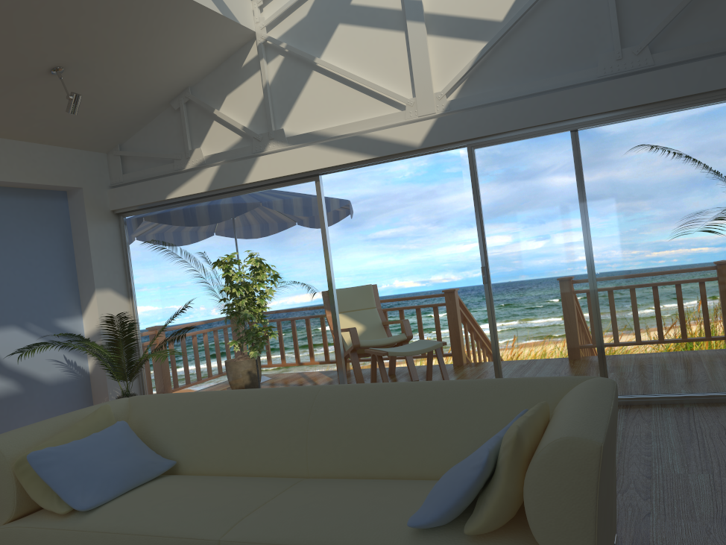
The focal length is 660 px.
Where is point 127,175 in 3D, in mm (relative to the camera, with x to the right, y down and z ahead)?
(-2218, -914, 6217)

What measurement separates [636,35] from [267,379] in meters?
3.92

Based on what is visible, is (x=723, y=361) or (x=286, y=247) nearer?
(x=723, y=361)

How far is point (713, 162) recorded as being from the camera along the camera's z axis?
429 centimetres

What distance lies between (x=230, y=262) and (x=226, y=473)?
2141 mm

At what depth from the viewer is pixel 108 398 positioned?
19.7 feet

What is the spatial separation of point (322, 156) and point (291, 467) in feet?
10.2

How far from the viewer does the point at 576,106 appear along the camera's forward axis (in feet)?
14.9

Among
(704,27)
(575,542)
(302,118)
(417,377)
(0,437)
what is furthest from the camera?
(417,377)

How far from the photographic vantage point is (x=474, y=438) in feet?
8.04

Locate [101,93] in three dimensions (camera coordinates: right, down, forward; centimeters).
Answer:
(-213, -146, 536)

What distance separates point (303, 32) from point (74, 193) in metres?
2.56

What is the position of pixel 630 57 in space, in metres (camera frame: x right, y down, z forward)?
(1.78, -1.43, 4.43)

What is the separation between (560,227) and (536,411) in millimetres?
2842

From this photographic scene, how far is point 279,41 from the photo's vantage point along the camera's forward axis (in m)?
5.48

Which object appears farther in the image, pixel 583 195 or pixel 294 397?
pixel 583 195

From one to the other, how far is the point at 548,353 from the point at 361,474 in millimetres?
2542

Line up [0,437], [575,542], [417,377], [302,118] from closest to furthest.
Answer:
1. [575,542]
2. [0,437]
3. [302,118]
4. [417,377]

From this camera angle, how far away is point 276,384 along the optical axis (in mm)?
5767

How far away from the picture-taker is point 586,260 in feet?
15.2

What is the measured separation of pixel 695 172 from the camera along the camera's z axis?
433cm

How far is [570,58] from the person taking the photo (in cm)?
463
